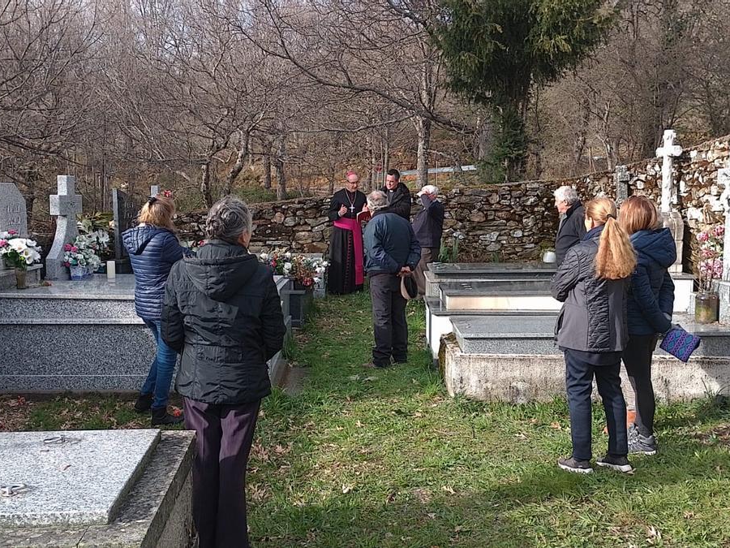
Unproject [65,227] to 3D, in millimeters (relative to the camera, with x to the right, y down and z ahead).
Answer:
(-3121, -481, 7411)

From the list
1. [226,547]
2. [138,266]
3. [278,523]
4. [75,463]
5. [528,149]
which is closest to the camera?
[75,463]

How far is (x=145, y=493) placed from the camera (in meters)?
2.43

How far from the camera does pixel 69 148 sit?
439 inches

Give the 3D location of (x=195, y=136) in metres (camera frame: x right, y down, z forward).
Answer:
(-3.99, -3.23, 16.81)

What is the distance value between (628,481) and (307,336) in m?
4.66

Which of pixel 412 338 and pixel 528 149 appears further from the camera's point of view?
pixel 528 149

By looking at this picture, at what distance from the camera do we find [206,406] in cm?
318

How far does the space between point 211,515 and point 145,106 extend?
46.5ft

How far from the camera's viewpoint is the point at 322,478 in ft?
14.1

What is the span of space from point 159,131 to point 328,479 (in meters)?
13.1

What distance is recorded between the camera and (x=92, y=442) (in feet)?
9.08

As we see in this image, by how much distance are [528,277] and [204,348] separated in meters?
5.59

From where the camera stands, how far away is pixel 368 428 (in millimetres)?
5090

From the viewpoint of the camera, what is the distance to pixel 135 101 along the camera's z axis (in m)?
15.6

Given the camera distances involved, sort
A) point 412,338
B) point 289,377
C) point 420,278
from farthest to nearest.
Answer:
point 420,278, point 412,338, point 289,377

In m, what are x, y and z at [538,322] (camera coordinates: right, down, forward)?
(1.49, 0.42, 6.13)

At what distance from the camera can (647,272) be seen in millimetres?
4360

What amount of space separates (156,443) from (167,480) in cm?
33

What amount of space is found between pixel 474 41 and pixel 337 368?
29.5 feet

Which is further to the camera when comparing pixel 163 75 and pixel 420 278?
pixel 163 75

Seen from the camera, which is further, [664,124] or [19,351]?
[664,124]

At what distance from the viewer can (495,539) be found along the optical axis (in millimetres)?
3497
